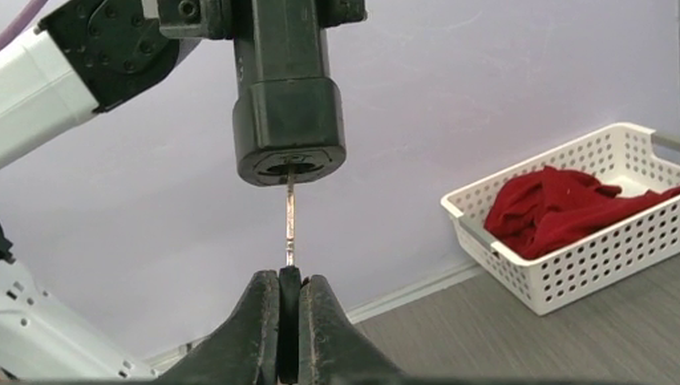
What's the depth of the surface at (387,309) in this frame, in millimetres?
approximately 760 mm
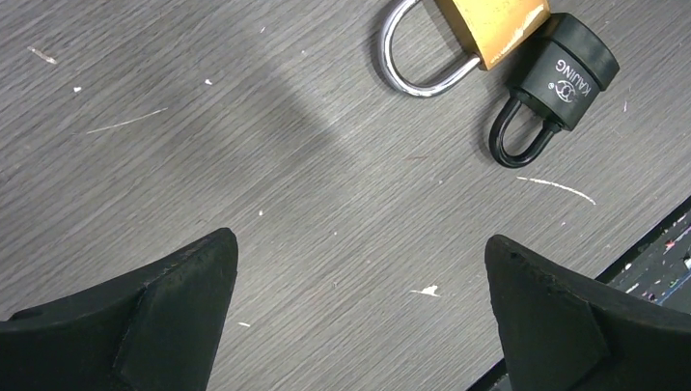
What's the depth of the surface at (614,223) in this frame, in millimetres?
approximately 316 mm
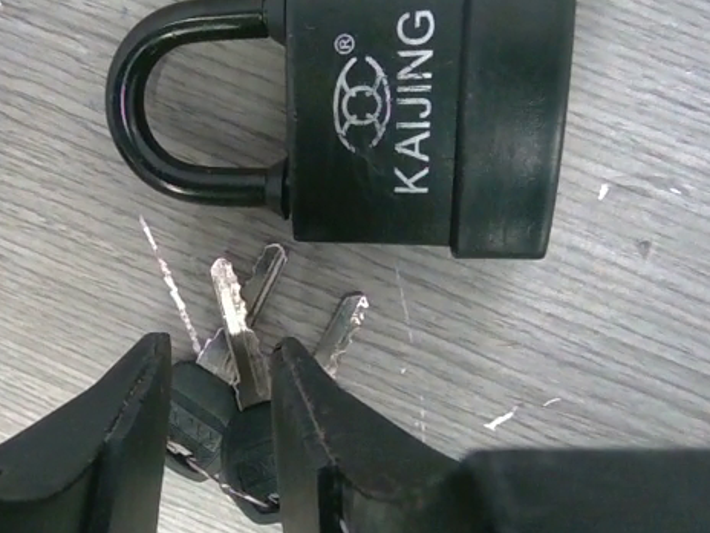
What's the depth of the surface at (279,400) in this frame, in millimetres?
approximately 122 mm
